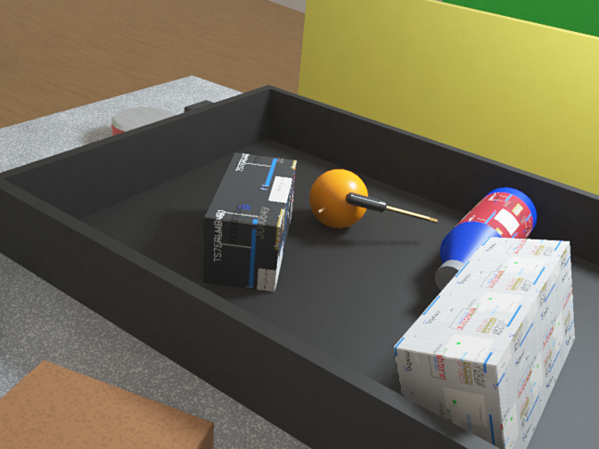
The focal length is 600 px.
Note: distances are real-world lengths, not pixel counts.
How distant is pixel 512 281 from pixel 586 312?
0.632 ft

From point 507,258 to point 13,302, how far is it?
0.403 m

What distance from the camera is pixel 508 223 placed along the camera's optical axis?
22.68 inches

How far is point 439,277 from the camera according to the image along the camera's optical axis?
21.06 inches

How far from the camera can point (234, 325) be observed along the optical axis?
40.4cm

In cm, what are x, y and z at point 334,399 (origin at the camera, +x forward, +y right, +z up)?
(37.3, 2.2, -11.0)

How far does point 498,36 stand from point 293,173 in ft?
2.193

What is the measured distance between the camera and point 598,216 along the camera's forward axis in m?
0.615

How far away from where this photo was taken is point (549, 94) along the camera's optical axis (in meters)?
1.064

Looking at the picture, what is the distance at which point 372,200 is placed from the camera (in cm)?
60.7

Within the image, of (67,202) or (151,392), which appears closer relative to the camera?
(151,392)

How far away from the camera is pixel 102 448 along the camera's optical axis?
0.365 m

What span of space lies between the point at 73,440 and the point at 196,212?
32.0 cm

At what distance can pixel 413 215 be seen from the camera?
2.042ft

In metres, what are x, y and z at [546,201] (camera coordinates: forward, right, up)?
(0.641, 0.271, 0.025)

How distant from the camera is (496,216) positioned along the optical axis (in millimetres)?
577

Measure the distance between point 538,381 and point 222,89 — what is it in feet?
2.458

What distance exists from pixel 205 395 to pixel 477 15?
912mm

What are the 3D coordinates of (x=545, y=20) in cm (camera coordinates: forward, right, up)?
(233.7, 98.5, 81.4)
